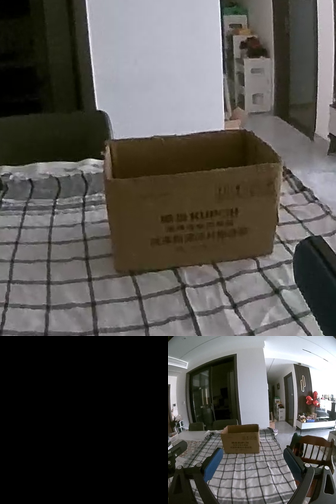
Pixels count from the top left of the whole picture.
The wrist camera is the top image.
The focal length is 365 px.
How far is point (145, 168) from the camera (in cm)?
59.3
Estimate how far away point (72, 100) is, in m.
1.752
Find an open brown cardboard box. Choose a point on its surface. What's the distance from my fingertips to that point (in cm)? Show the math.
Where the fingertips would meet: at (143, 230), depth ≈ 13.1 cm
Open brown cardboard box: at (192, 212), depth ≈ 46.2 cm
Ahead = object depth - fingertip depth = 46.2 - 13.1 = 33.1 cm
Right of the fingertips ≈ 6.4 cm
Down from the fingertips ≈ 6.6 cm
Straight-line distance = √(ahead² + right² + down²) = √(33.1² + 6.4² + 6.6²) = 34.4 cm
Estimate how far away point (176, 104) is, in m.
1.691
